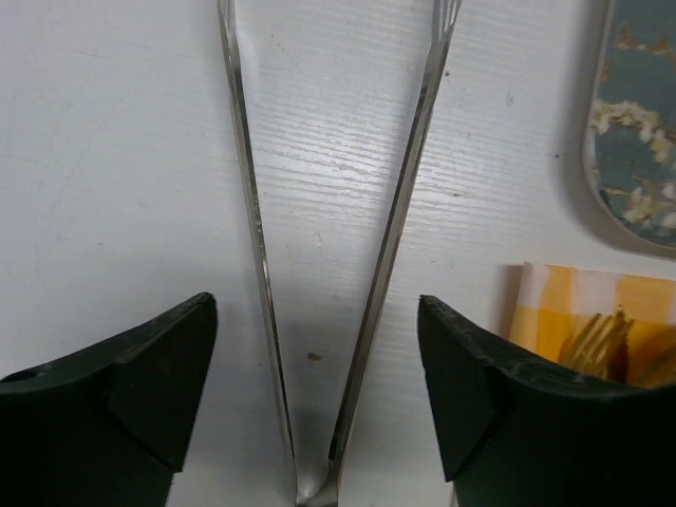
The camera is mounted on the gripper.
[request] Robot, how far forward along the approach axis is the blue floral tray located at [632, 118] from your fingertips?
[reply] 0.094 m
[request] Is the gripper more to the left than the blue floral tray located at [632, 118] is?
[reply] Yes
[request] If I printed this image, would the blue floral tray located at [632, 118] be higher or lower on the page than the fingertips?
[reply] Higher
